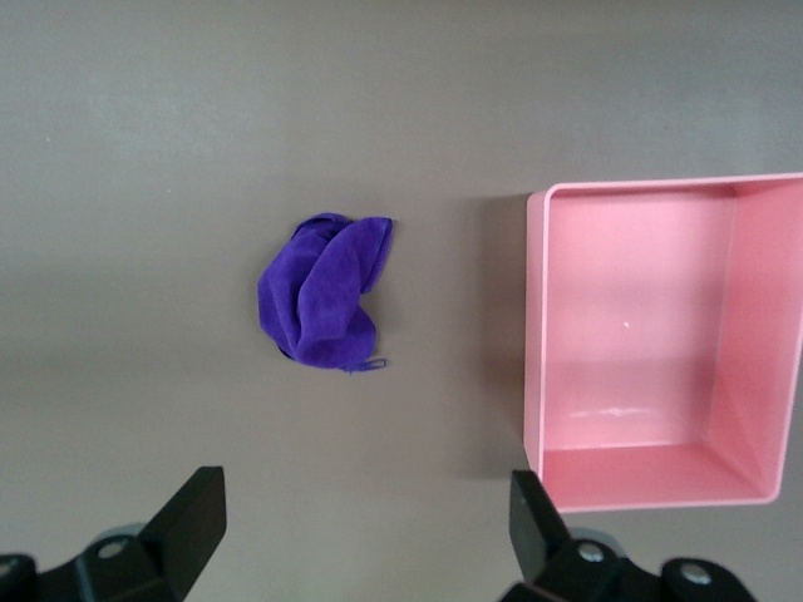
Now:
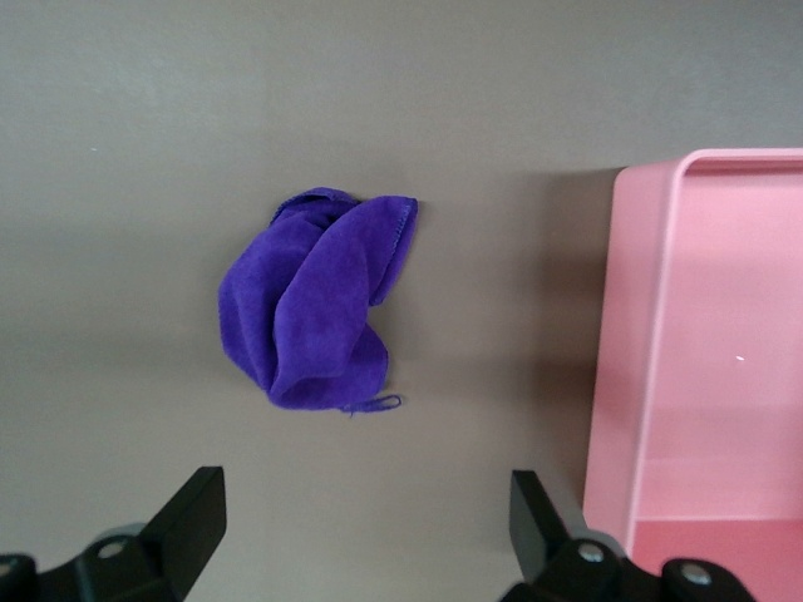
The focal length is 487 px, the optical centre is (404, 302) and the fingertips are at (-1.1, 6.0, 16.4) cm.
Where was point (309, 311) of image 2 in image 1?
[321, 294]
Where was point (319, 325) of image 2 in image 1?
[327, 303]
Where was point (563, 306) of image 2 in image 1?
[498, 294]
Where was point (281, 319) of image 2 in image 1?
[302, 299]
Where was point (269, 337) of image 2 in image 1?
[294, 313]
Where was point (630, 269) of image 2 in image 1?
[534, 264]
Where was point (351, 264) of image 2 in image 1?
[348, 263]
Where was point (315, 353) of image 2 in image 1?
[325, 321]
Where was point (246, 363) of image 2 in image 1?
[278, 332]
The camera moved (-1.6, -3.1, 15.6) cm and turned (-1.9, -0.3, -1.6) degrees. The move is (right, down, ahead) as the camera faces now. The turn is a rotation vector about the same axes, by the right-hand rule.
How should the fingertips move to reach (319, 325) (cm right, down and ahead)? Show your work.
In image 1: (327, 303)
Lens distortion: small
Without the rotation = (327, 303) rotated by (1.9, 0.3, 1.6) degrees = (330, 285)
Disparity in y = 285 − 325 = -40 px
Pixels from centre = 285 − 302 = -17 px
Depth = (focal length × move down − pixels from centre × move ahead) / disparity = (487 × (-3.1) − (-17) × 15.6) / (-40) = (-1509.7 − (-265.2)) / (-40) = -1244.5 / (-40) = 31.1 cm
Right of the camera = (x − centre x) × depth / focal length = (319 − 404) × 31.1 / 487 = -5.4 cm
Down from the camera = (y − centre y) × depth / focal length = (325 − 302) × 31.1 / 487 = 1.5 cm
From the fingertips = (right, down, depth) − fingertips = (-5.4, 1.5, 31.1) − (-1.1, 6.0, 16.4) = (-4.3, -4.5, 14.7) cm
Between the fingers? no
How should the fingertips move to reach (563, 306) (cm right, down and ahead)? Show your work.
In image 1: (498, 294)
Lens distortion: small
Without the rotation = (498, 294) rotated by (1.9, 0.3, 1.6) degrees = (501, 280)
Disparity in x = 501 − 563 = -62 px
Pixels from centre = 501 − 404 = 97 px
Depth = (focal length × move right − pixels from centre × move ahead) / disparity = (487 × (-1.6) − 97 × 15.6) / (-62) = (-779.2 − 1513.2) / (-62) = -2292.4 / (-62) = 37.0 cm
Right of the camera = (x − centre x) × depth / focal length = (563 − 404) × 37.0 / 487 = 12.1 cm
Down from the camera = (y − centre y) × depth / focal length = (306 − 302) × 37.0 / 487 = 0.3 cm
From the fingertips = (right, down, depth) − fingertips = (12.1, 0.3, 37.0) − (-1.1, 6.0, 16.4) = (13.2, -5.7, 20.6) cm
Between the fingers? no
